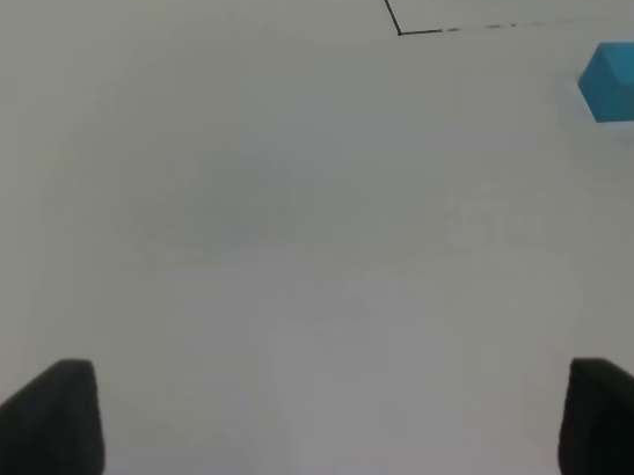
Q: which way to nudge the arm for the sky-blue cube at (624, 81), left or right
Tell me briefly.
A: Right, judging by the image.
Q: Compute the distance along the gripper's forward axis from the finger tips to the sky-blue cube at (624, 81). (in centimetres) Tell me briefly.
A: Looks like 37.0 cm.
